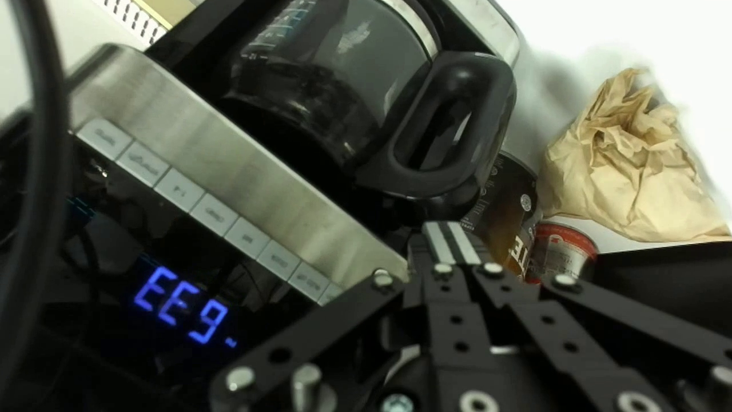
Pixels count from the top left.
Checking: how far is the surface at <406, 172> from the surface at <533, 62>, in m? Approximately 0.192 m.
The surface at <436, 132> is less than 0.4 m from camera, true? (Y/N) Y.
Does the surface at <700, 207> lie beyond 0.8 m of the camera? (Y/N) N.
What's the camera depth reading for the surface at <406, 172>, in m? Estimated at 0.237 m.
